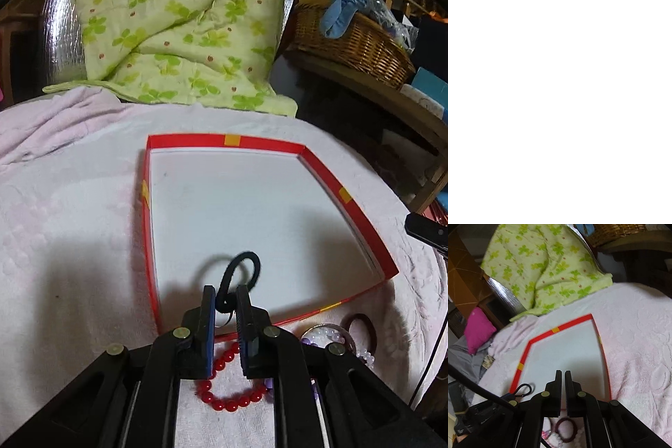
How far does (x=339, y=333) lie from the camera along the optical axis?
156mm

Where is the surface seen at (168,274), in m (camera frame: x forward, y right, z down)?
(0.167, -0.045, 0.041)

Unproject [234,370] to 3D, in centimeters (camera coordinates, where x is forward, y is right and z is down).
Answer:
(12.9, 0.8, 10.7)

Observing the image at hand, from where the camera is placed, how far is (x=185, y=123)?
15.77 inches

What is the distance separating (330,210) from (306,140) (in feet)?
0.91

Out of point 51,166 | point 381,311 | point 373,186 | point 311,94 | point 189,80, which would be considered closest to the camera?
point 381,311

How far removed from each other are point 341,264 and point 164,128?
14.63 inches

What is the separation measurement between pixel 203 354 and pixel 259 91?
0.81 meters

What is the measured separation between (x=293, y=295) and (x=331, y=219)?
13.6 centimetres

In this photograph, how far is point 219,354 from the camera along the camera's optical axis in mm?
134

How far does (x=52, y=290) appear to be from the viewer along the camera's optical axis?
0.14 meters

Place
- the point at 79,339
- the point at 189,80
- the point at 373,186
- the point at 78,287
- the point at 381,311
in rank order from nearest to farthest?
the point at 79,339 → the point at 78,287 → the point at 381,311 → the point at 373,186 → the point at 189,80

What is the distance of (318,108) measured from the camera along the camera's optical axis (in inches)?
36.72

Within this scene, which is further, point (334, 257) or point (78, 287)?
point (334, 257)

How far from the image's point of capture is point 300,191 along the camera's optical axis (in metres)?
0.29

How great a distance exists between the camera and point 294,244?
215mm

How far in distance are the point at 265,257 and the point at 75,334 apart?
0.599 ft

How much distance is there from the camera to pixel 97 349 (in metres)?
0.12

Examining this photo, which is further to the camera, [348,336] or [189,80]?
[189,80]

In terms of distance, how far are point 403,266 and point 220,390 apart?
321 millimetres

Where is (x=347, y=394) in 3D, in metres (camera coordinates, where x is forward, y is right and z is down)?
(0.039, 0.037, 0.049)

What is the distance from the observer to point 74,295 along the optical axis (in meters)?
0.14

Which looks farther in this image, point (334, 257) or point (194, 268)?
point (334, 257)
